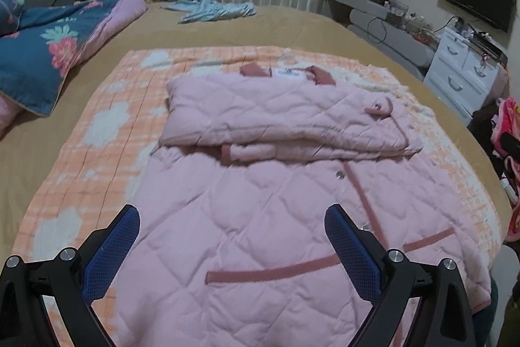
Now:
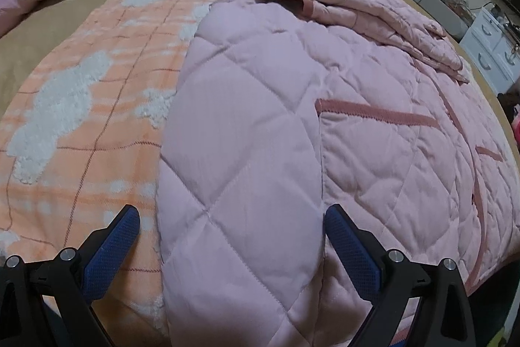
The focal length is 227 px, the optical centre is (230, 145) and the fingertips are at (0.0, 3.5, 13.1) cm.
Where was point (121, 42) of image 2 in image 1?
[85, 199]
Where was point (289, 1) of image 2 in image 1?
[212, 147]
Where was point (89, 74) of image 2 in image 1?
[67, 232]
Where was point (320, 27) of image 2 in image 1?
[238, 172]
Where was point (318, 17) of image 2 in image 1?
[237, 159]
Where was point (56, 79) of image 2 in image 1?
[45, 228]
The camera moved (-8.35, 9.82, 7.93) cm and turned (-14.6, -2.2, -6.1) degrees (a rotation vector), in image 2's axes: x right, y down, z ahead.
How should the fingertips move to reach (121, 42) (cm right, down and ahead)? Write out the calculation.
Same point in image 1: (85, 199)
Lens distortion: too large to triangulate
Estimated depth ≈ 21.2 cm
Right of the camera ≈ -12.2 cm
Down from the camera ≈ -11.5 cm
Offset = (right, down, depth) − fingertips = (-12.2, -11.5, 21.2) − (0.0, 3.5, 13.1) = (-12.2, -15.0, 8.1) cm
Between the fingers? no
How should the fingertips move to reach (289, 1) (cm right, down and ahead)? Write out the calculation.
Same point in image 1: (212, 147)
Lens distortion: too large to triangulate
Estimated depth ≈ 23.4 cm
Right of the camera ≈ 7.4 cm
Down from the camera ≈ -18.0 cm
Offset = (right, down, depth) − fingertips = (7.4, -18.0, 23.4) − (0.0, 3.5, 13.1) = (7.4, -21.5, 10.3) cm
Between the fingers? no
